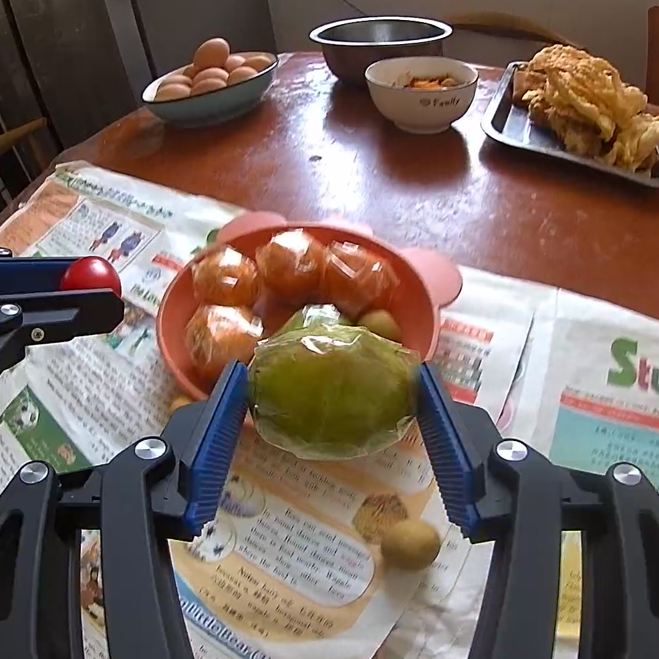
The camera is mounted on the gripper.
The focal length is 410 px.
Tell me the distance from the viewpoint to the orange bowl at (414, 309). Tell me briefly. -> Approximately 214 millimeters.
What's the actual width across the plastic-wrapped green fruit at (333, 391)? Tell me briefly. -> 46 millimeters or so.
